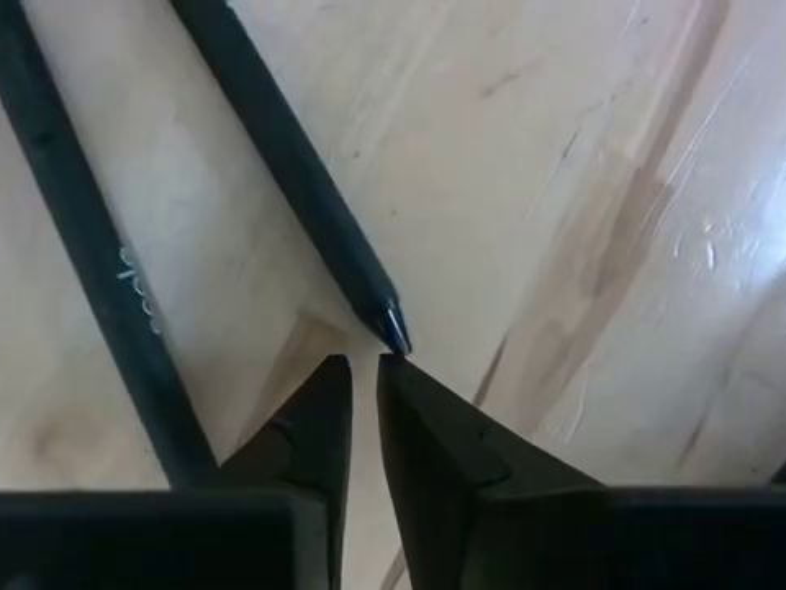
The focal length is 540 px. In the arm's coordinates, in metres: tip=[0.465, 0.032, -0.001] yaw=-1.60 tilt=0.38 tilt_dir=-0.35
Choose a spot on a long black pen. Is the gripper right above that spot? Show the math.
Long black pen: at (215, 30)
Going straight down, the gripper lands at: (367, 380)
Gap right in the picture ≈ -0.031 m
Gap up in the picture ≈ 0.070 m
Picture right, in the arm's axes = (cos(yaw), sin(yaw)) = (cos(-1.60), sin(-1.60)) = (-0.029, -1.000)
Picture up, in the arm's axes = (-sin(yaw), cos(yaw)) = (1.000, -0.029)
Move = gap right * picture right + gap up * picture up = -0.031 * (-0.029, -1.000) + 0.070 * (1.000, -0.029) = (0.071, 0.029) m
Goal = tip + move = (0.465, 0.032) + (0.071, 0.029) = (0.536, 0.061) m
Distance to move = sqrt(0.071^2 + 0.029^2) = 0.077 m
Lined up (within 0.02 m)? 0.077 >= 0.02, so no
